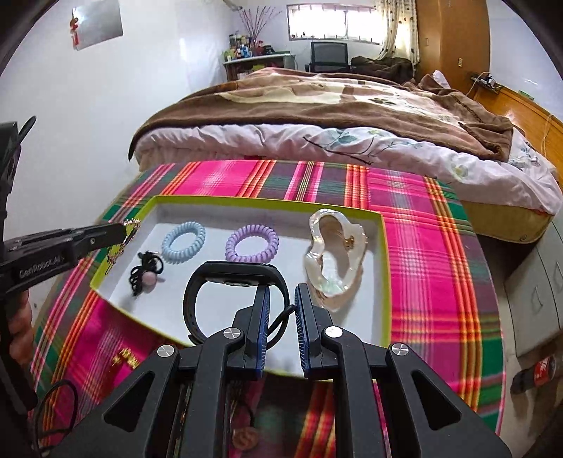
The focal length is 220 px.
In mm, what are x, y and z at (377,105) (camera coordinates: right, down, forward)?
(410, -548, 720)

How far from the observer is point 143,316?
17.3 cm

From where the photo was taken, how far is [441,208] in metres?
0.237

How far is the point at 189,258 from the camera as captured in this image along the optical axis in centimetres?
21.6

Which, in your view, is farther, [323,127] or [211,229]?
[323,127]

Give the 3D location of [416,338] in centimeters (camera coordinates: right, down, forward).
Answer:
(11.5, 8.5, 14.0)

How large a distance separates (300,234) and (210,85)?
2344 mm

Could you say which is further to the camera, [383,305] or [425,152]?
[425,152]

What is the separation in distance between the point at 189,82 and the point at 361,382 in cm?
223.3

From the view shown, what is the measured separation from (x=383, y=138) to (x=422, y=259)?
0.426m

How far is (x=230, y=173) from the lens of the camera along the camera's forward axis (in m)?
0.327

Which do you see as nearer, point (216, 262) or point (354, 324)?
point (216, 262)

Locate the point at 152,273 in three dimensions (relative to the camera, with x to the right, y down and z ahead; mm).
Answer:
(-130, 38, 192)

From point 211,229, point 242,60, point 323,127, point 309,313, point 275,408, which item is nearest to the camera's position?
point 309,313

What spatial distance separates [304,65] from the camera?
197.6cm

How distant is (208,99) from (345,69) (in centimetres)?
198.8

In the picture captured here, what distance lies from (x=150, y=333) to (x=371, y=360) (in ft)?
0.621

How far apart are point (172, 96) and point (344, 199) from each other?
73.63 inches

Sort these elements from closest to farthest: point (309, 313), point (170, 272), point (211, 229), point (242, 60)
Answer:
point (309, 313)
point (170, 272)
point (211, 229)
point (242, 60)

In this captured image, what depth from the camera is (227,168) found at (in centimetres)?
33.9

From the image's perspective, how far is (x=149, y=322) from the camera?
168mm

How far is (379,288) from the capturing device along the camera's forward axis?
6.50 inches

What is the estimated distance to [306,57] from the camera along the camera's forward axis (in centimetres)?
190.3
